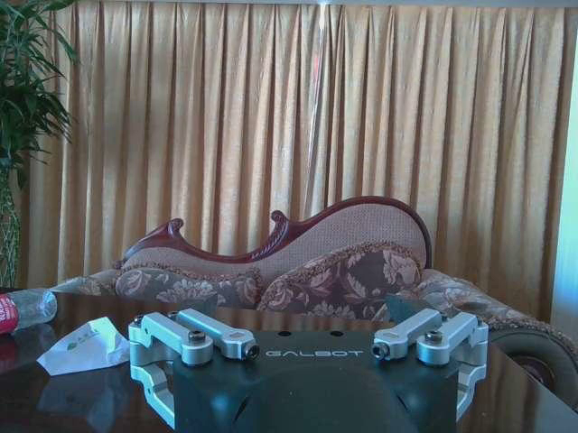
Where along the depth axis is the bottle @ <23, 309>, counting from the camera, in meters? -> Approximately 0.542m
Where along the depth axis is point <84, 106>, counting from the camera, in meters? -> Approximately 2.510m
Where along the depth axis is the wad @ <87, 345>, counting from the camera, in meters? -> Approximately 0.442m
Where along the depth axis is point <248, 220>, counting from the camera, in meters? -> Approximately 2.475m
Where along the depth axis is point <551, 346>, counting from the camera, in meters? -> Approximately 0.963m
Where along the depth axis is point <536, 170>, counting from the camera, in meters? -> Approximately 2.294m
